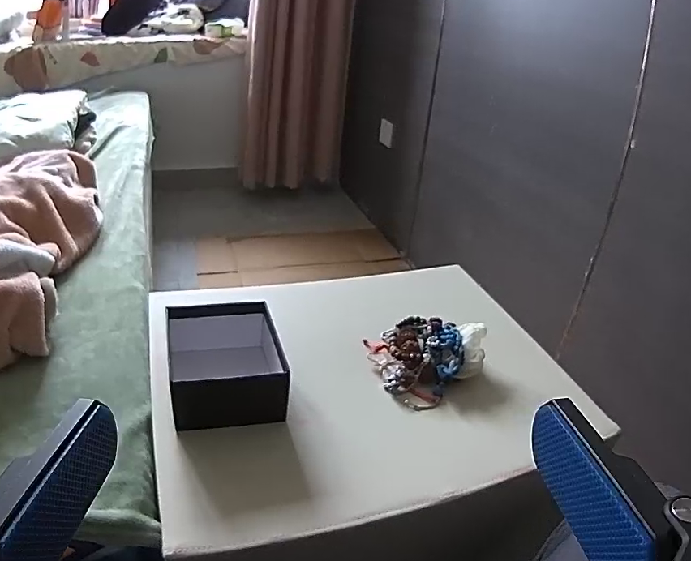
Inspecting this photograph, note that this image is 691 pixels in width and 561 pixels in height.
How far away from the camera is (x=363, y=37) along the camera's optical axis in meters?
1.799

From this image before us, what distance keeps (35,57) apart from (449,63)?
5.038 ft

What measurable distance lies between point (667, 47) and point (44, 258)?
1.000m

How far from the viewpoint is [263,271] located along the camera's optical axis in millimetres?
1544

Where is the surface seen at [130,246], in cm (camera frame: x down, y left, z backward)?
(-4.9, 32.4, -70.7)

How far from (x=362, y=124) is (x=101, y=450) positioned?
1.917m

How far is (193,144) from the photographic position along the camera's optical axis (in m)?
1.951

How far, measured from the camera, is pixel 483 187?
4.044 feet

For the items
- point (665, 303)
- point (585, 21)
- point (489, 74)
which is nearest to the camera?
point (665, 303)

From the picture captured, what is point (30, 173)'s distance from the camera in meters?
0.659

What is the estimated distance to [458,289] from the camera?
0.680 m

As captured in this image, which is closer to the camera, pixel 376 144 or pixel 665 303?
pixel 665 303

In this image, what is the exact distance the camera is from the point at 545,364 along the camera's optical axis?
54.7 centimetres

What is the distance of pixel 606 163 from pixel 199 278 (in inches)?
45.45

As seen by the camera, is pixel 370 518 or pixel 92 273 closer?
pixel 370 518

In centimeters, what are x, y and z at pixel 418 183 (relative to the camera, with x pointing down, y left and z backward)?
(-30.5, -23.4, -155.3)

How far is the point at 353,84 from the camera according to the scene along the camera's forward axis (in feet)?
6.413

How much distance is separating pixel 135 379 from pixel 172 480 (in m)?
0.138

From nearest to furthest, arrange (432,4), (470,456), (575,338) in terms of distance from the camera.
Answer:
(470,456), (575,338), (432,4)

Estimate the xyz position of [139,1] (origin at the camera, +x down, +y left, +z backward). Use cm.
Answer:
(-121.1, 88.7, -179.4)

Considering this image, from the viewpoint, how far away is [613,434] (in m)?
0.445

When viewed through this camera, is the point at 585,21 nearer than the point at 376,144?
Yes

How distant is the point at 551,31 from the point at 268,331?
0.889 metres
